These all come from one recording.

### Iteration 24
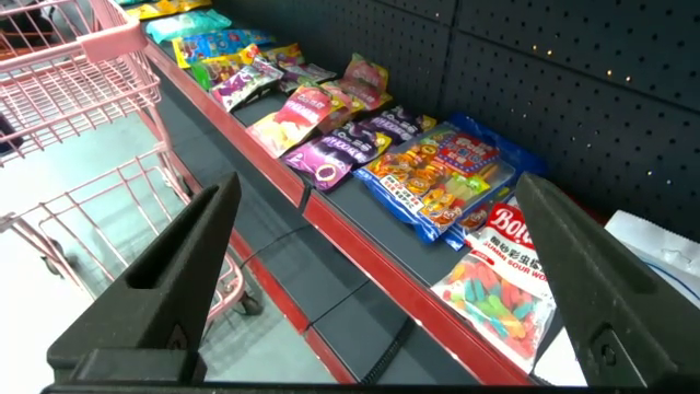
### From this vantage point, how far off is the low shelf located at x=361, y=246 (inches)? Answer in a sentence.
Seen from the camera, the low shelf located at x=361, y=246 lies at a depth of 19.3 inches.

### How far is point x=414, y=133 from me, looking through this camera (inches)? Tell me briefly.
Point x=414, y=133 is at a depth of 24.9 inches.


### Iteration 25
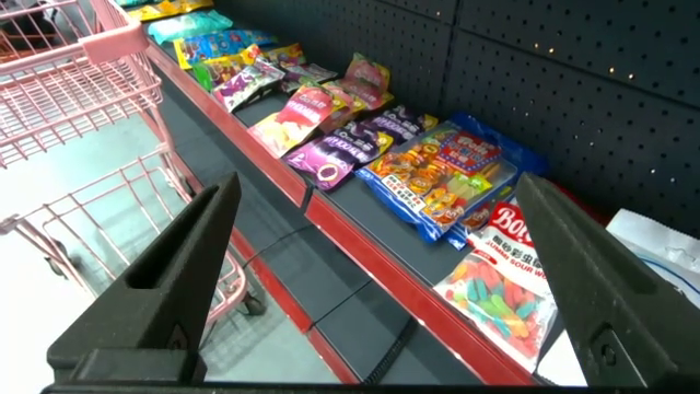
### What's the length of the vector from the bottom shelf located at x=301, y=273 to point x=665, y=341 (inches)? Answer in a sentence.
The estimated distance from point x=665, y=341 to the bottom shelf located at x=301, y=273 is 34.9 inches.

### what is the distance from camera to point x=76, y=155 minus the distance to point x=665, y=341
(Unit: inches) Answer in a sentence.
The camera's distance to point x=76, y=155 is greater than its distance to point x=665, y=341 by 55.7 inches.

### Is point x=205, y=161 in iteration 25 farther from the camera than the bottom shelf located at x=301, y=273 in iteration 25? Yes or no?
yes

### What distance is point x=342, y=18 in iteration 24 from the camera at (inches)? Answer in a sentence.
Point x=342, y=18 in iteration 24 lies at roughly 30.2 inches from the camera.

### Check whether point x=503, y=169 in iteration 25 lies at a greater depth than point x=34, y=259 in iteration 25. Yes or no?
no

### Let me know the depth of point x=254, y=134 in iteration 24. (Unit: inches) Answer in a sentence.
In camera coordinates, point x=254, y=134 in iteration 24 has a depth of 25.7 inches.

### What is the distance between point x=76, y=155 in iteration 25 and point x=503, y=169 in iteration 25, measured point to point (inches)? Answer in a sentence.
From point x=76, y=155 in iteration 25 to point x=503, y=169 in iteration 25 it is 65.7 inches.

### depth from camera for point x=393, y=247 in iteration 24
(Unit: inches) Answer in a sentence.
In camera coordinates, point x=393, y=247 in iteration 24 has a depth of 18.8 inches.

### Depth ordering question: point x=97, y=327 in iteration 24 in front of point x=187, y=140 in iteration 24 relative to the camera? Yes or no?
yes

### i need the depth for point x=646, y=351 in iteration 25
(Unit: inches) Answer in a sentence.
The image puts point x=646, y=351 in iteration 25 at a depth of 2.7 inches.

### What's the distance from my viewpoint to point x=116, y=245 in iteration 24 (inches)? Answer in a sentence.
Looking through the camera, point x=116, y=245 in iteration 24 is about 44.5 inches away.

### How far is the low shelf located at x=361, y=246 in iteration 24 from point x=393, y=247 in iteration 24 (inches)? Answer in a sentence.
A string stretched from the low shelf located at x=361, y=246 in iteration 24 to point x=393, y=247 in iteration 24 would measure 1.8 inches.

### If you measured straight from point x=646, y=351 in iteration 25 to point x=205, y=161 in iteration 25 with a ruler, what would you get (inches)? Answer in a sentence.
The segment joining point x=646, y=351 in iteration 25 and point x=205, y=161 in iteration 25 has a length of 50.7 inches.

